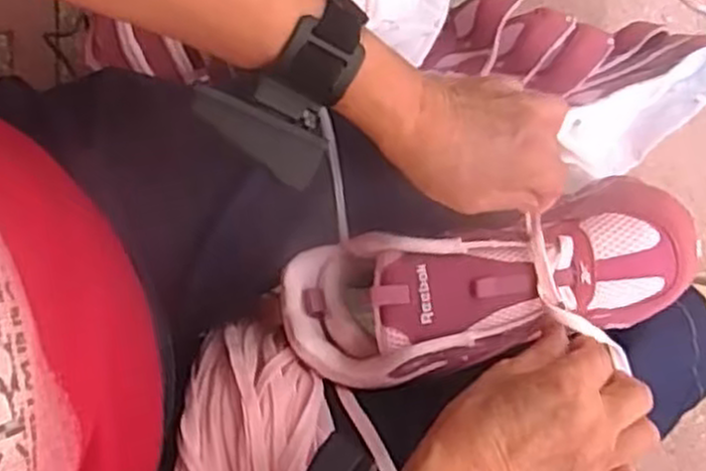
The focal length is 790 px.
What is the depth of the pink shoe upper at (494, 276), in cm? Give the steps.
Edges: (285, 334), (697, 236)
True size ≈ 25.7 cm
Apparent size = sqrt((697 - 285)^2 + (334 - 236)^2) = 423 px
Distance = focal length * true size / apparent size = 790 * 25.7 / 423 = 48.0 cm
